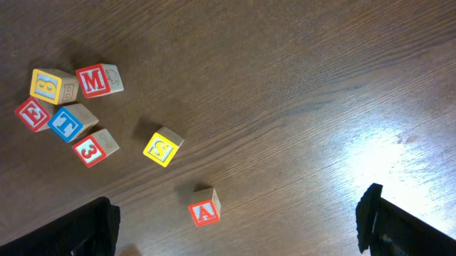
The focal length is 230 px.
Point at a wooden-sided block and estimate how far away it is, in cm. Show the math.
Pixel: (98, 77)
Edges: (95, 64), (103, 95)
Apparent size = sqrt((103 - 95)^2 + (95 - 64)^2) = 32 px
True size ≈ 3.2 cm
Depth = focal length * true size / apparent size = 230 * 3.2 / 32 = 23.0 cm
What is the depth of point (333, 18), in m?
0.249
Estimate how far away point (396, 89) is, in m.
0.264
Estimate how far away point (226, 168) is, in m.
0.293
